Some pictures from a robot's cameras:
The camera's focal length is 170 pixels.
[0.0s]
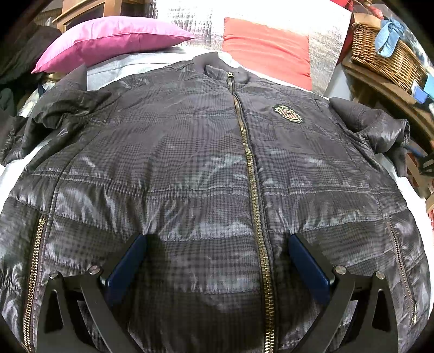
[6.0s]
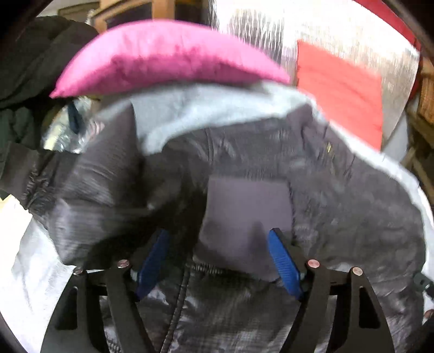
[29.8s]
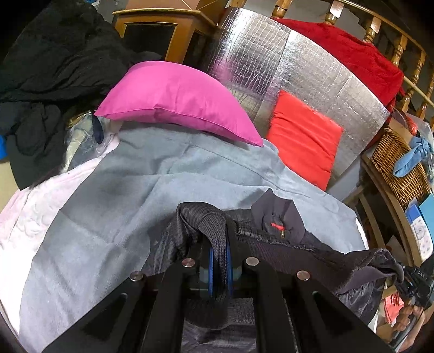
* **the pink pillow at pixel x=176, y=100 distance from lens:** 12 inches.
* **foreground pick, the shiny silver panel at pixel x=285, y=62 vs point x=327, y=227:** Point x=327, y=227.
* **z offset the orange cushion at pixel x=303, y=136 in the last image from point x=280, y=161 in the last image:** 4 inches.
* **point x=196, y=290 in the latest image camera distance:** 3 inches.
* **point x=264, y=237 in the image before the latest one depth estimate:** 6 inches.
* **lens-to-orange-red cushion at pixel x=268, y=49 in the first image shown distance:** 21 inches.
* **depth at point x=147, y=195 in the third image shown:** 13 inches.
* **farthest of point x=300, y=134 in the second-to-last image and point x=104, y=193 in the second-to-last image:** Point x=300, y=134 in the second-to-last image.
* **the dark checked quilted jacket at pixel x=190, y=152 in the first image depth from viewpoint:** 6 inches.
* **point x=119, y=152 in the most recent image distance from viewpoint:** 15 inches.
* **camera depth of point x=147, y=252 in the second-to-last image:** 3 inches.
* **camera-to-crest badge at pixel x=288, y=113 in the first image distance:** 9 inches.
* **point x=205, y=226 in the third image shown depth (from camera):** 4 inches.
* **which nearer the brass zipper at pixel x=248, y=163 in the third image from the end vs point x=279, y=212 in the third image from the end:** Point x=279, y=212 in the third image from the end.
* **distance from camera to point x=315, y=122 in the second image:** 11 inches.
